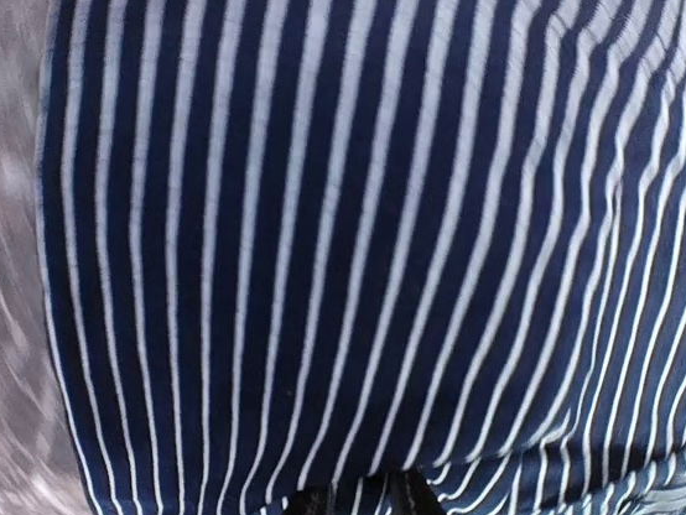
> In this picture, how far from the camera is pixel (536, 4)? [centimeters] No need to be exact. Answer in JSON.
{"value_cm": 6}
> Estimate, in the real 3D scene, the distance from pixel (186, 480) to pixel (606, 16). [centimeters] No need to be exact. Answer in JSON.
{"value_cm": 14}
> which is deeper pixel (606, 16) or pixel (24, 405)
Answer in JSON.
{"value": "pixel (24, 405)"}
> hey which is further back, pixel (660, 170) or pixel (186, 480)
Answer in JSON.
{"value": "pixel (186, 480)"}
> Would you say pixel (549, 376) sits under 5.4 cm away from the camera? Answer in JSON.
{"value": false}
